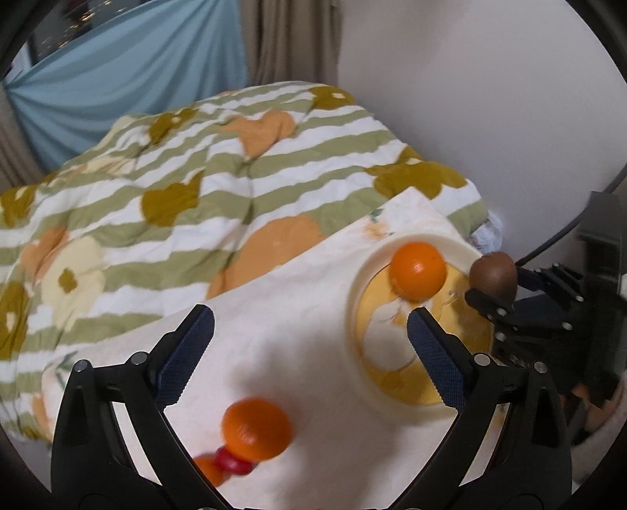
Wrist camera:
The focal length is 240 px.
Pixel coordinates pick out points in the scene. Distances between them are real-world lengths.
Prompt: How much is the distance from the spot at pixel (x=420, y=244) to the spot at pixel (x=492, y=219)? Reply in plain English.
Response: Around 62.1 centimeters, point to point.

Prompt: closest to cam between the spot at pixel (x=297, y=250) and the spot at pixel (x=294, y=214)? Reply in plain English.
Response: The spot at pixel (x=297, y=250) is in front.

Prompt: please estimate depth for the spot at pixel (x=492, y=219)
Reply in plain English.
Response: The camera is 61.1 centimeters from the spot at pixel (x=492, y=219).

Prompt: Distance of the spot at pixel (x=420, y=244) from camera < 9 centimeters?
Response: No

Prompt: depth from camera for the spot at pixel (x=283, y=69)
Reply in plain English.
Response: Looks like 100.0 centimeters.

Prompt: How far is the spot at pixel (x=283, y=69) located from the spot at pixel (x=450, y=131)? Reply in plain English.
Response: Roughly 86.2 centimeters.

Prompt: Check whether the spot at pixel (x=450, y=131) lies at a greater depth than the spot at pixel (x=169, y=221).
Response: Yes

